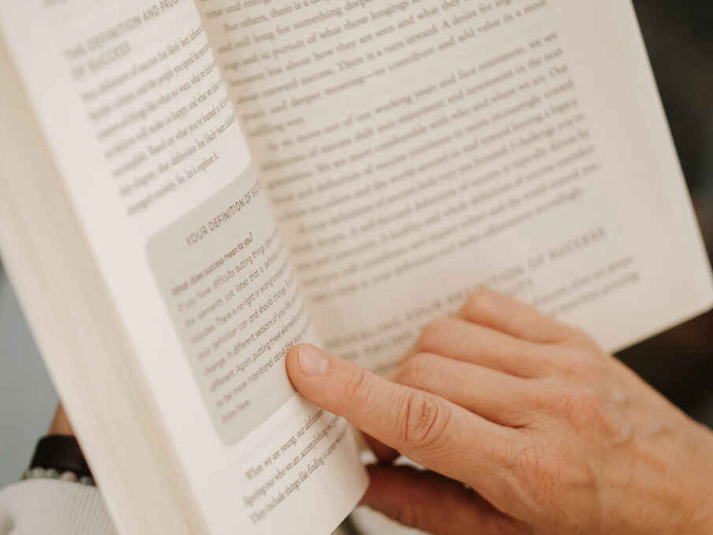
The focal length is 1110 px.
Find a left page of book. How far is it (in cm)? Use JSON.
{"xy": [158, 197], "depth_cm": 29.9}
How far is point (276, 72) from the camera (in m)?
0.36
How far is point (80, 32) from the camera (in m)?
0.29
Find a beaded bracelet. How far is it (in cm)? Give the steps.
Position in the image: (60, 461)
Edges: (34, 453), (89, 469)
Span in pixels = √((89 - 34)² + (469 - 453)²) = 57 px
Actual span ≈ 2.0 cm
Distance from the camera = focal length × actual span / span in pixels = 1110 × 2.0 / 57 = 38.9 cm
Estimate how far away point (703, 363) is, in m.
0.54
